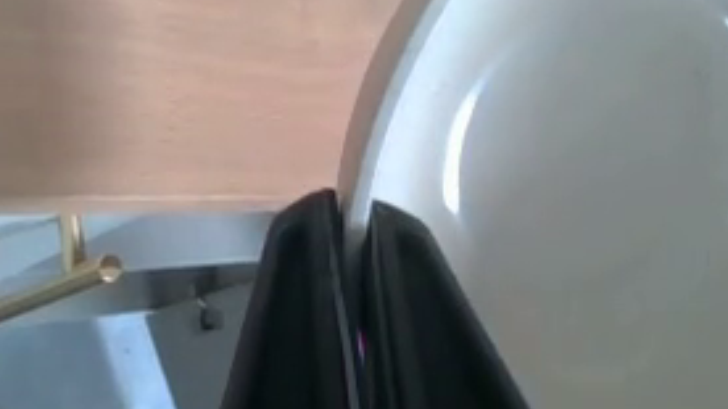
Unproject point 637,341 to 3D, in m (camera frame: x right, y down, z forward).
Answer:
(0.059, 0.030, 0.191)

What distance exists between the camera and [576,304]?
0.611 ft

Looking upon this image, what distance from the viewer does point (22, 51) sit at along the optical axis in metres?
0.209

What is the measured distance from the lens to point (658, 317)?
0.192 metres

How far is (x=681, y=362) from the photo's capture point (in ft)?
0.630

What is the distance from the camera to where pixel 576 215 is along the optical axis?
0.180 meters

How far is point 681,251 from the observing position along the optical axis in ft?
0.622

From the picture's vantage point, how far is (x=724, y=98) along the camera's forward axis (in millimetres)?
179

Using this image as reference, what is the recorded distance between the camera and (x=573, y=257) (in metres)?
0.183

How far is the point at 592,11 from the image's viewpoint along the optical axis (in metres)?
0.160
